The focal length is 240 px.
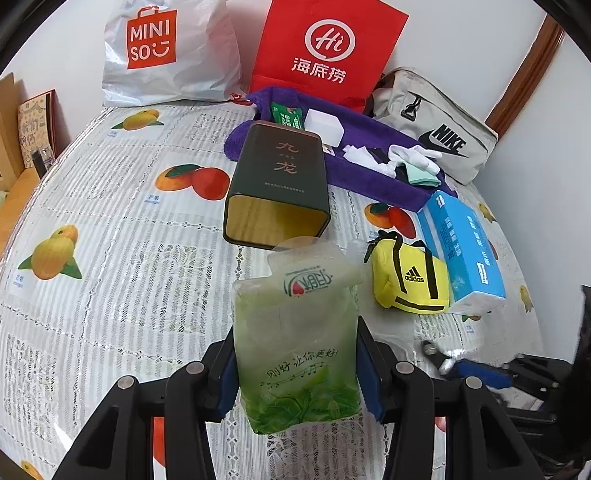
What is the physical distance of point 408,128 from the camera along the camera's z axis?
17.10 inches

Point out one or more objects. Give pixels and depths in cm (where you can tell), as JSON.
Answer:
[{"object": "grey Nike pouch", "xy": [434, 131], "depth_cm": 42.3}, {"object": "white block", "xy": [325, 125], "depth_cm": 31.8}, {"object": "white Miniso bag", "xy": [164, 44]}, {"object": "purple towel", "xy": [366, 171], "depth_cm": 28.6}, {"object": "table", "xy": [105, 301], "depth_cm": 14.4}, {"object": "green packet", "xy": [287, 117], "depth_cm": 36.9}]

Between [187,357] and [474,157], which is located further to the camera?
[474,157]

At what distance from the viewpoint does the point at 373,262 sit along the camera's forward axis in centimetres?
22.3

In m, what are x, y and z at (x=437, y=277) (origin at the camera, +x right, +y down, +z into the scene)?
(0.156, 0.038, 0.234)

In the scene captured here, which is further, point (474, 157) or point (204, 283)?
point (474, 157)

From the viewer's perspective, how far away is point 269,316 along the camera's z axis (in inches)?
3.16

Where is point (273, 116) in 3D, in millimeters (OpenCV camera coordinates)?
(-35, -201, 358)

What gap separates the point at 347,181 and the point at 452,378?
0.824 ft

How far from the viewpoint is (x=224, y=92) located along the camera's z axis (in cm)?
34.7

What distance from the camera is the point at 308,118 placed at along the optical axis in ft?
1.068

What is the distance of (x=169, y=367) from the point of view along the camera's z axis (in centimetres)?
13.5

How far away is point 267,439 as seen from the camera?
0.409 feet

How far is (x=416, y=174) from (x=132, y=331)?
429 millimetres

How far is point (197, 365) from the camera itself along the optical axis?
0.244ft

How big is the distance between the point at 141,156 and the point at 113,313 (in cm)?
19.6

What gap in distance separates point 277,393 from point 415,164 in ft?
1.314

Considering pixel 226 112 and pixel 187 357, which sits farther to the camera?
pixel 226 112
